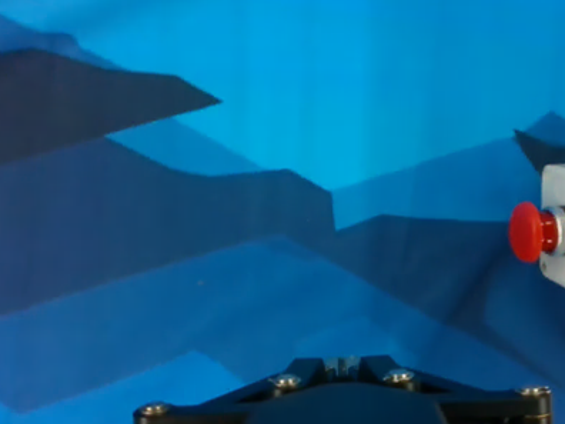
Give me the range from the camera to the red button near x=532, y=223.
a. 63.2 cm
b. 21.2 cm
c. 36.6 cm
c
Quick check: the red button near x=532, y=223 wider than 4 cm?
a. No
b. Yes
a
